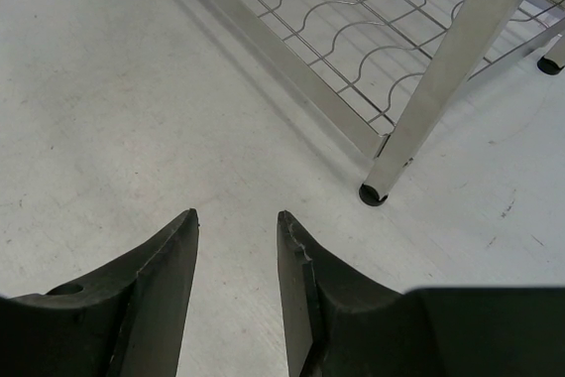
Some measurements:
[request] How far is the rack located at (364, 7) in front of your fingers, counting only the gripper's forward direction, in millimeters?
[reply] 353 millimeters
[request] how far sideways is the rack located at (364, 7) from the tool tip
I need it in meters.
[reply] 0.132 meters to the right
